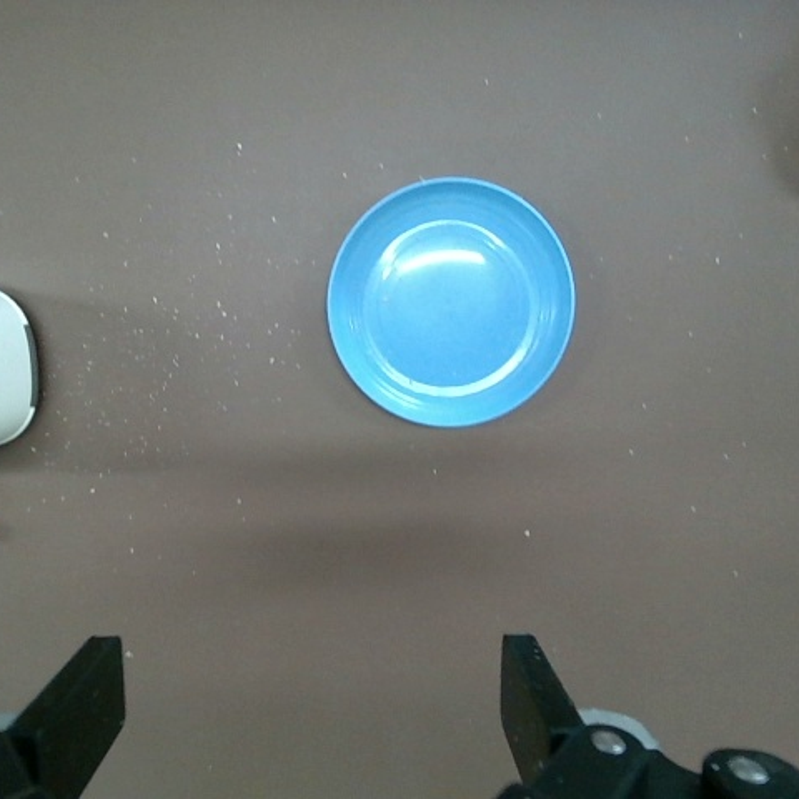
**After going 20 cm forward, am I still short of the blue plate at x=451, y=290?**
Yes.

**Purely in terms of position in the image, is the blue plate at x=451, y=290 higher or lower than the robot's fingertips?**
In the image, the blue plate at x=451, y=290 appears higher than the robot's fingertips.

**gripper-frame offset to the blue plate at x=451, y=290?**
It's 8.9 cm to the right, 12.5 cm up and 38.3 cm forward in the gripper's frame.

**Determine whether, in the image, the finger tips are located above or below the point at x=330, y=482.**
The finger tips appear below the point at x=330, y=482 in the image.

